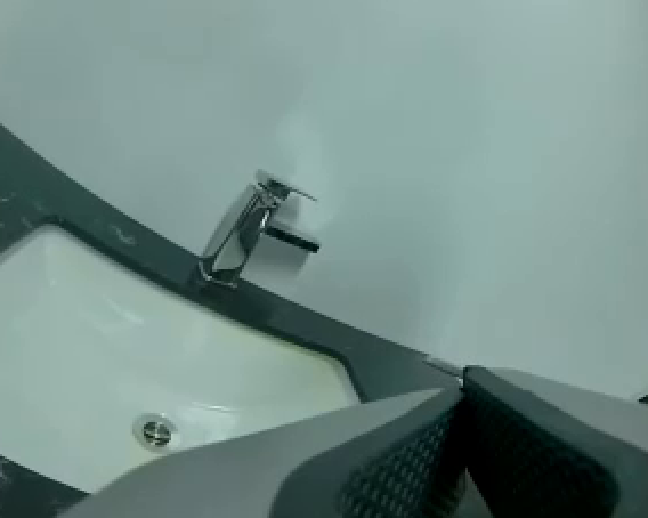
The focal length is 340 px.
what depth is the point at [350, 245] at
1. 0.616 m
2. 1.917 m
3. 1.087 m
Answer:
1
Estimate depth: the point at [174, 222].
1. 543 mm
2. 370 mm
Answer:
1
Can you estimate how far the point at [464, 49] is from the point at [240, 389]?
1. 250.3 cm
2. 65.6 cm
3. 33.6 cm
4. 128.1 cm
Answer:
2
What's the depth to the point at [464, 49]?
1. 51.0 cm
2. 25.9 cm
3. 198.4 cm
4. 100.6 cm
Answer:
1
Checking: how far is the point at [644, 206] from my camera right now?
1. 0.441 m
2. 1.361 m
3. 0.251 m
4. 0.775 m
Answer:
4
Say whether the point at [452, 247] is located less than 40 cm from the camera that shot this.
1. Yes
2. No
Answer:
2
